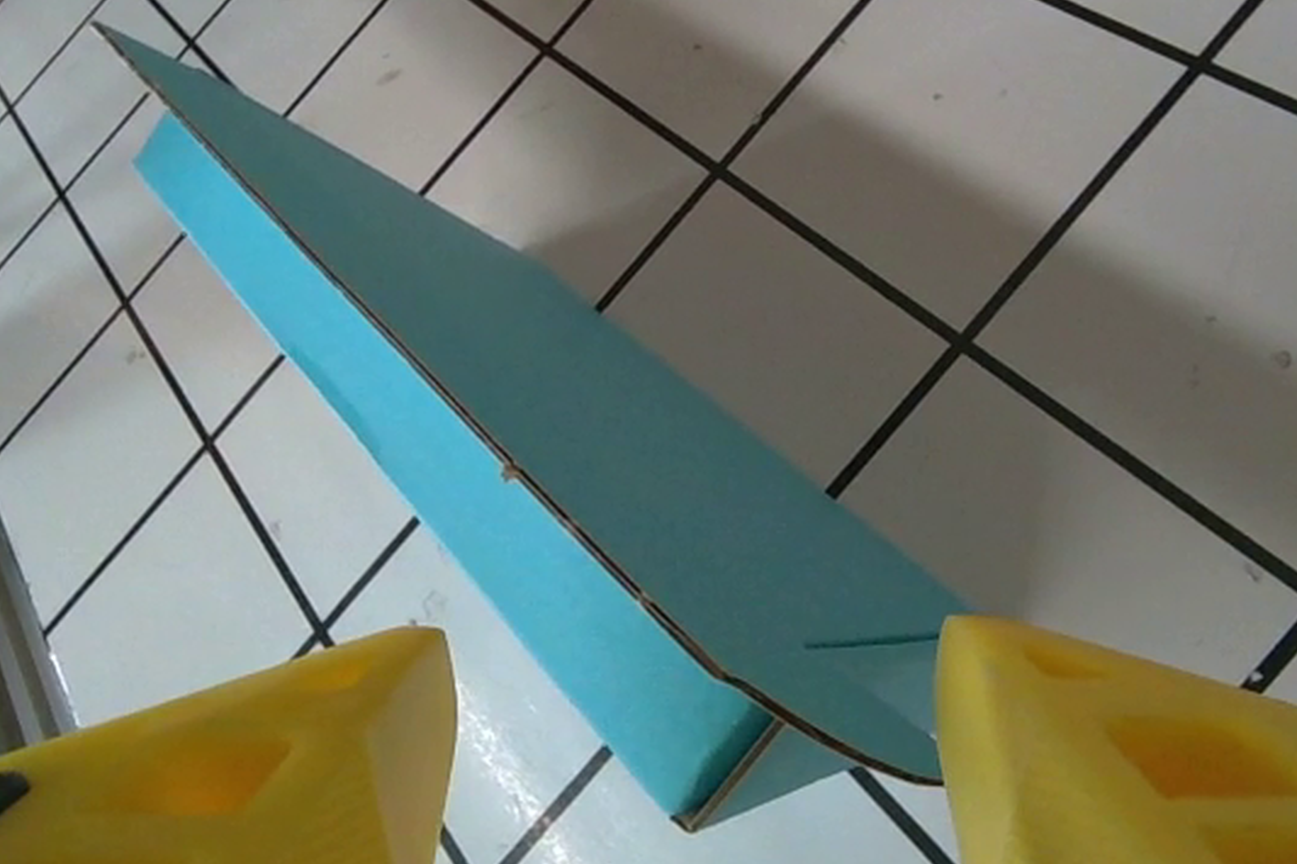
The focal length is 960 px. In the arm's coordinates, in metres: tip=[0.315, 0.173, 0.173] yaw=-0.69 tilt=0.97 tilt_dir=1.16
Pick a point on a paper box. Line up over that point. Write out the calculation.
Paper box: at (736, 631)
Where the gripper would land: (748, 688)
Offset right in the picture ≈ -0.002 m
Offset up in the picture ≈ 0.007 m
Picture right, in the arm's axes = (cos(yaw), sin(yaw)) = (cos(-0.69), sin(-0.69)) = (0.771, -0.637)
Picture up, in the arm's axes = (-sin(yaw), cos(yaw)) = (0.637, 0.771)
Move = offset right × picture right + offset up × picture up = -0.002 × (0.771, -0.637) + 0.007 × (0.637, 0.771) = (0.003, 0.007) m
Goal = tip + move = (0.315, 0.173) + (0.003, 0.007) = (0.318, 0.180) m
Length of the move = √(0.003² + 0.007²) = 0.008 m
Lined up to begin with (within 0.02 m)? 0.008 < 0.02, so yes
